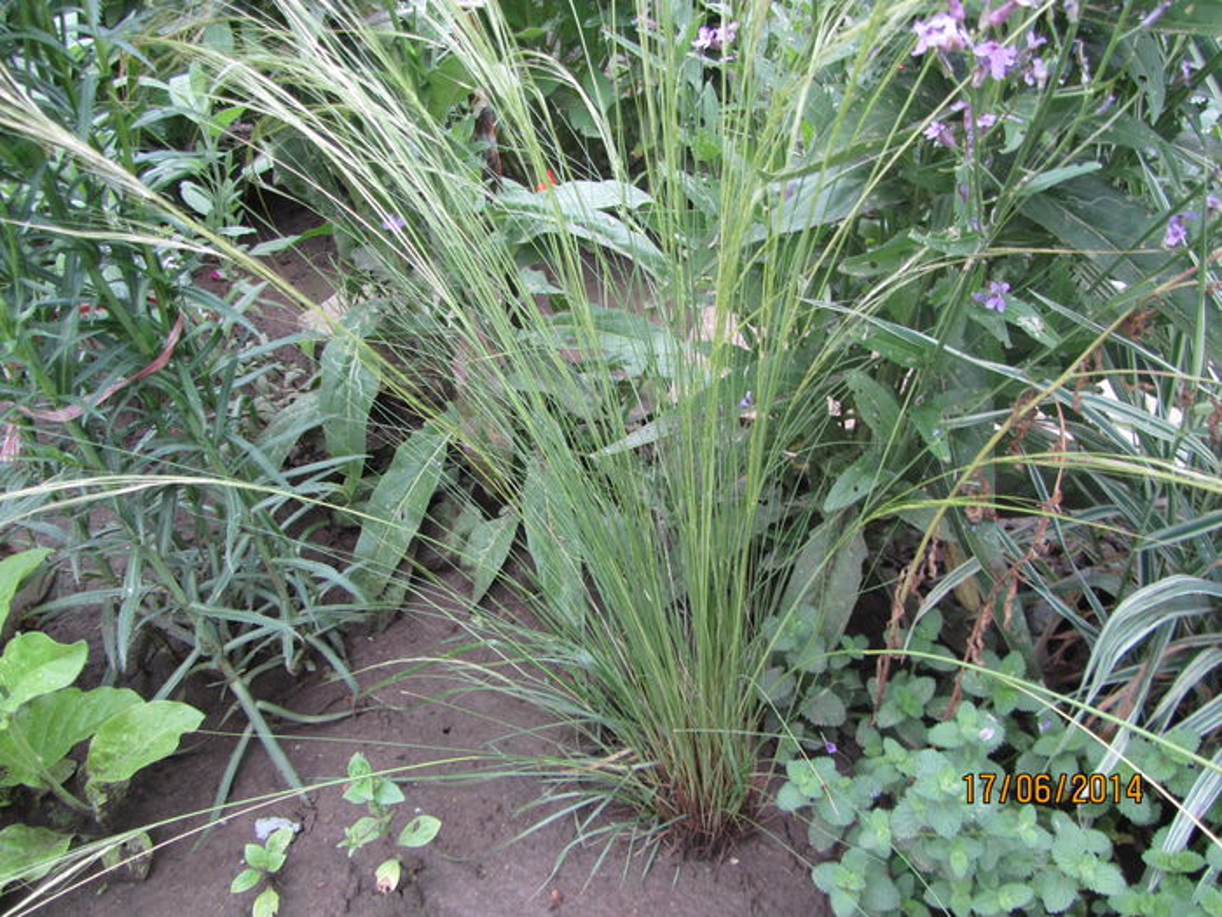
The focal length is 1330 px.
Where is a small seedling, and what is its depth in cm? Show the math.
Pixel: (381, 820)
Endpoints: (355, 755), (402, 874)
Span in the image = √((402 - 355)² + (874 - 755)²) = 128 px
True span ≈ 8.0 cm
Depth = focal length · true span / span in the image = 1330 · 8.0 / 128 = 83.1 cm
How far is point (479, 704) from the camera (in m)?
0.962
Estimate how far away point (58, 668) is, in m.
0.816
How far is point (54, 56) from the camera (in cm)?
77.4
